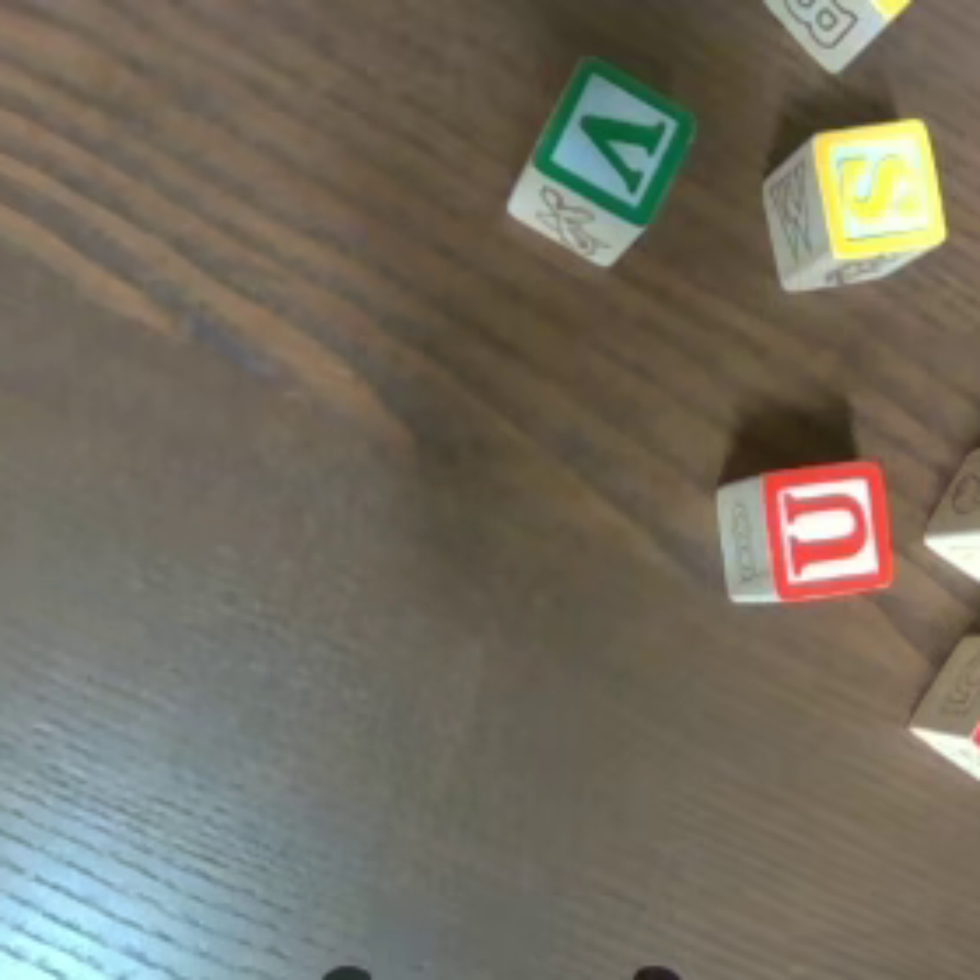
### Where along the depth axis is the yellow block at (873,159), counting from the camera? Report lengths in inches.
Roughly 10.5 inches.

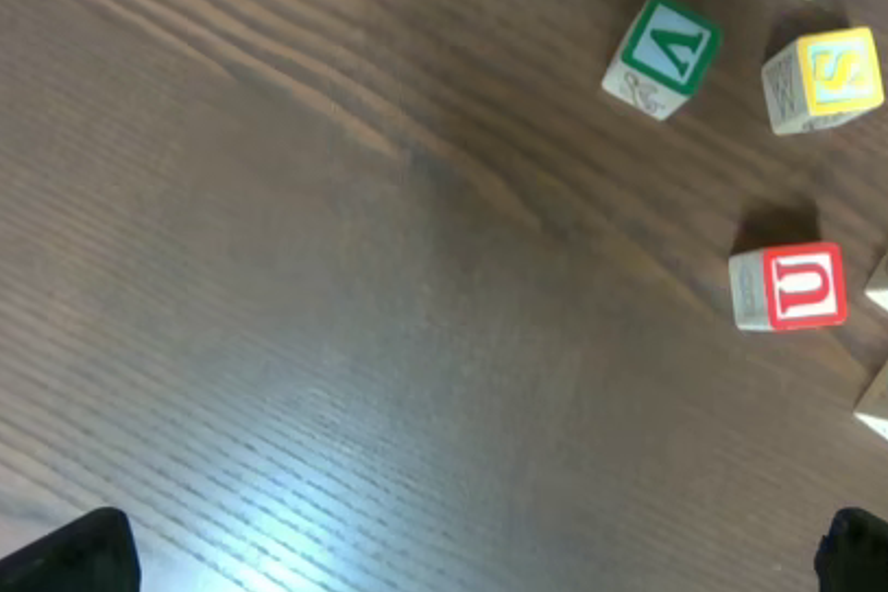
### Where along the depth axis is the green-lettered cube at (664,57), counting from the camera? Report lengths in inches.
Roughly 10.2 inches.

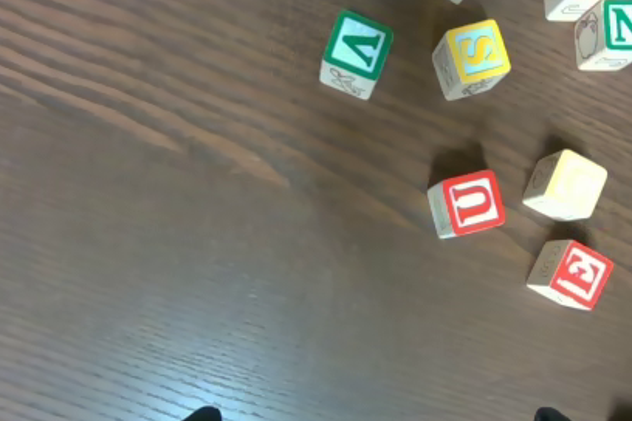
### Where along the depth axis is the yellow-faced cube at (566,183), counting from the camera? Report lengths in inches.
Roughly 10.8 inches.

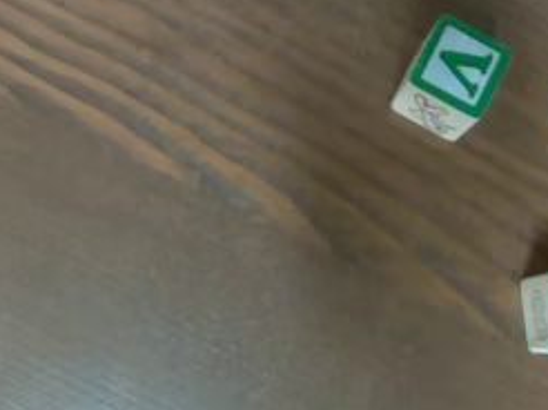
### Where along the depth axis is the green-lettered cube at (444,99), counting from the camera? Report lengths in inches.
Roughly 10.3 inches.

